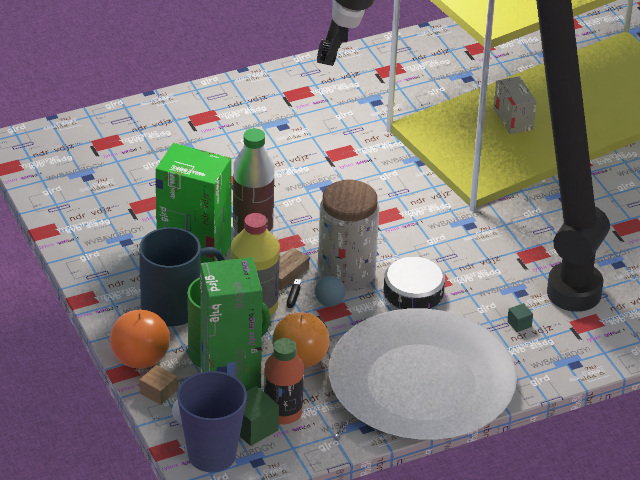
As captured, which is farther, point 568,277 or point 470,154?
point 470,154

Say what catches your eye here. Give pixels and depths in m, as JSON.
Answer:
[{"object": "box", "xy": [514, 105], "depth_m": 3.681}, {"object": "mug", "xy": [170, 272], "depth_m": 3.332}]

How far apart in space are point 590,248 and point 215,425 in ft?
1.968

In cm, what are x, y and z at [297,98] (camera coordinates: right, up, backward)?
(-3.5, 21.8, -379.3)

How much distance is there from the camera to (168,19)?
4.998m

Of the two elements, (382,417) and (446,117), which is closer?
(382,417)

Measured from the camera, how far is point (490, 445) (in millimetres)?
4113

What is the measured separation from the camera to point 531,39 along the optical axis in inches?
154.61

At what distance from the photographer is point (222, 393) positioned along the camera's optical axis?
10.466 ft

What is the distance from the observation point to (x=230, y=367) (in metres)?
3.227

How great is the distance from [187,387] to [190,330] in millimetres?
161

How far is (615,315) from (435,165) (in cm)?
38.9

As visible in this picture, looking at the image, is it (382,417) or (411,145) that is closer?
(382,417)

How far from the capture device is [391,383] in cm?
331.9

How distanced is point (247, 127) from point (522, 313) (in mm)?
581

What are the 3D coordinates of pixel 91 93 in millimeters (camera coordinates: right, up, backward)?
(-446, 286, -4805)

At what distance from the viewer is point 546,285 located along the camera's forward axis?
137.16 inches

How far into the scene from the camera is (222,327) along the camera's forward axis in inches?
125.06
